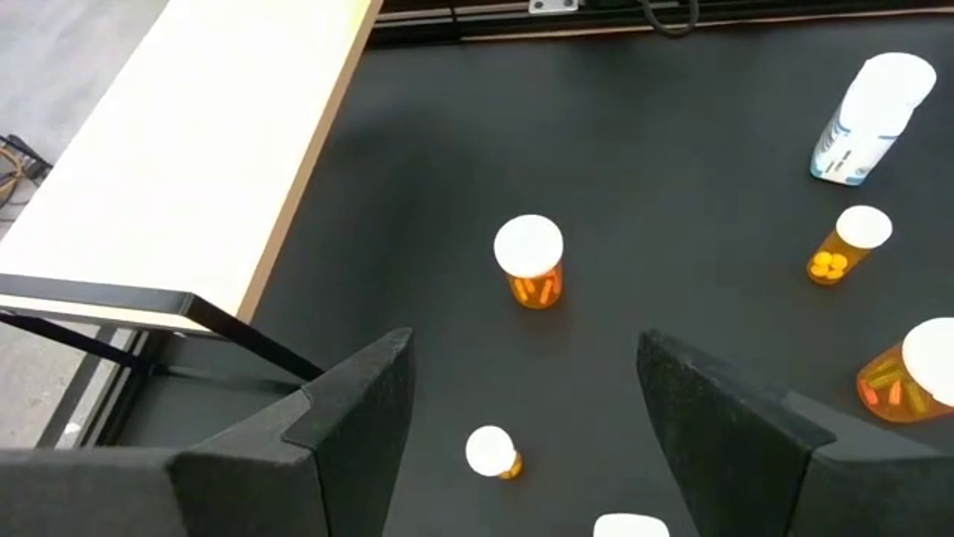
Suppose a hand passes sideways just in front of the lens, blocking the white cap located at [528, 243] earlier than the white bottle located at [892, 84]. From which side, right or left, did it enter?
Left.

If the image is read out row by row starting from the top, is the white cap located at [528, 243] reached before the white bottle located at [892, 84]?
No.

Facing the camera, which way do I nudge the white bottle located at [892, 84] so it gets nearer the white cap located at [528, 243], my right or left?
Right.

